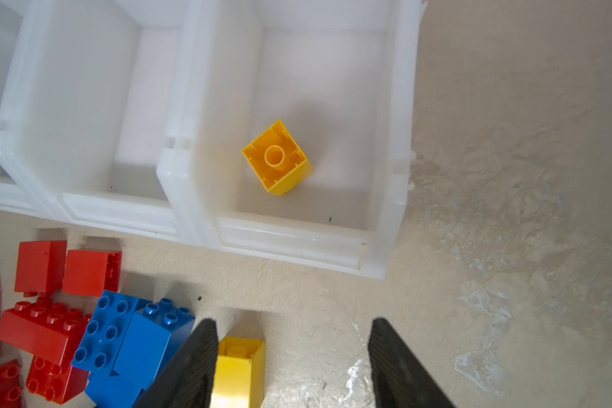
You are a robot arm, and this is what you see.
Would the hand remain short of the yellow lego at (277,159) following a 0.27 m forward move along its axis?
No
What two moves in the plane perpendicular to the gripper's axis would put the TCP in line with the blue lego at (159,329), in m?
0.090 m left / 0.089 m down
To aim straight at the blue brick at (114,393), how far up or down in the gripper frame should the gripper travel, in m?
0.144 m down
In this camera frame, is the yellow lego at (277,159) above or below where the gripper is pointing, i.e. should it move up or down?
Up
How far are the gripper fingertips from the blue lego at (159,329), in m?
0.145 m
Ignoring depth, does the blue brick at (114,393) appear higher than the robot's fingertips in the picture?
No
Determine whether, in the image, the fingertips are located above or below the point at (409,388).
Above
